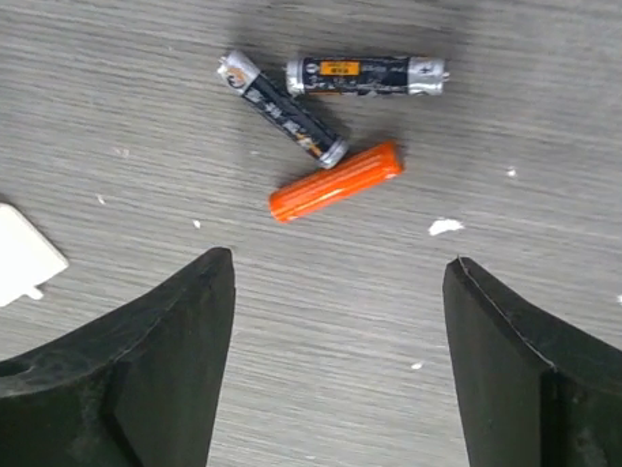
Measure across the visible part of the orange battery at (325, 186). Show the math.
Physical size ≈ 4.2 cm
Opposite edges: (270, 211), (396, 156)
Apparent size = √((396 - 270)² + (211 - 156)²) = 137 px
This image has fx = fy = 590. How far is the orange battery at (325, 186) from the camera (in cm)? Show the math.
Depth = focal length · physical size / apparent size = 590 · 4.2 / 137 = 18.1 cm
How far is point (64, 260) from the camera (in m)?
0.220
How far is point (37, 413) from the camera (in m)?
0.055
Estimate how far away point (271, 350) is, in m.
0.227
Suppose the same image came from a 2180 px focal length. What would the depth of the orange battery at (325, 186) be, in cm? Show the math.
Depth = focal length · physical size / apparent size = 2180 · 4.2 / 137 = 66.8 cm
